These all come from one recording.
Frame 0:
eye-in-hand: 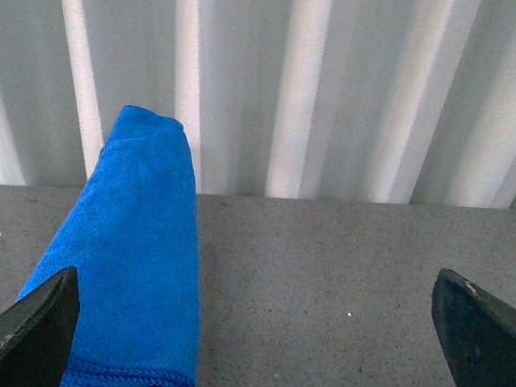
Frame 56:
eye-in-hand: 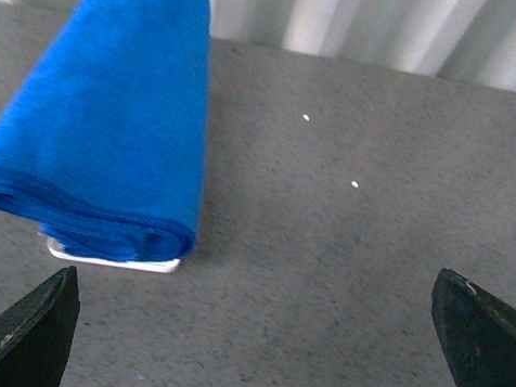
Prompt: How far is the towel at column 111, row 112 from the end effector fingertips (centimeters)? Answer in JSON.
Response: {"estimate_cm": 21.6}

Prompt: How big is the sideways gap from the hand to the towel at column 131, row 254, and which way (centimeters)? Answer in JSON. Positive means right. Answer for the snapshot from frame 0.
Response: {"right_cm": -7.0}

